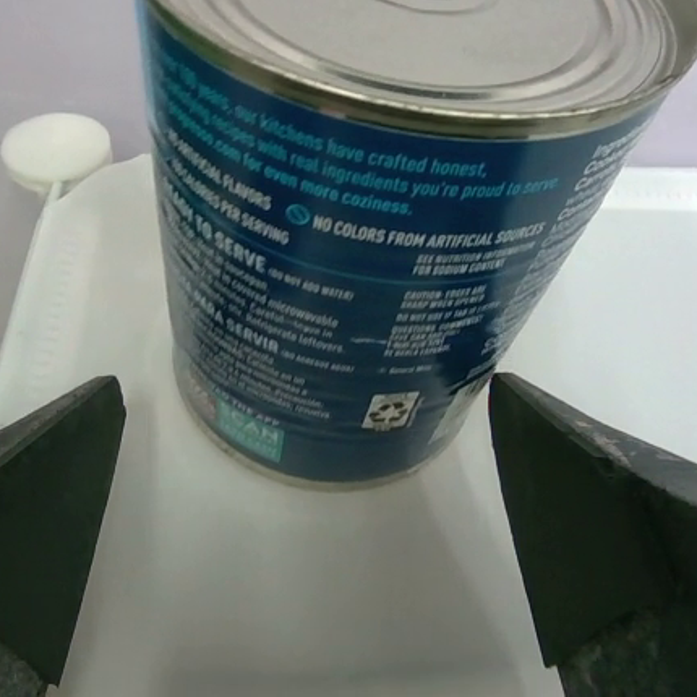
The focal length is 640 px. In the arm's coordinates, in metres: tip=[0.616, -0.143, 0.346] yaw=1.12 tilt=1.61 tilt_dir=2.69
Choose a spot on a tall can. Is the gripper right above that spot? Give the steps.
Tall can: at (402, 106)
Going straight down, the gripper lands at: (302, 388)
Gap right in the picture ≈ 0.006 m
Gap up in the picture ≈ -0.022 m, after correcting for the viewing angle (in raw pixels, the point is above the landing spot)
Picture right, in the arm's axes = (cos(yaw), sin(yaw)) = (cos(1.12), sin(1.12)) = (0.436, 0.900)
Picture up, in the arm's axes = (-sin(yaw), cos(yaw)) = (-0.900, 0.436)
Move = gap right × picture right + gap up × picture up = 0.006 × (0.436, 0.900) + (-0.022) × (-0.900, 0.436) = (0.022, -0.004) m
Target = tip + move = (0.616, -0.143) + (0.022, -0.004) = (0.638, -0.147) m
Distance to move = √(0.022² + (-0.004)²) = 0.022 m
Lined up (within 0.02 m)? 0.022 ≥ 0.02, so no
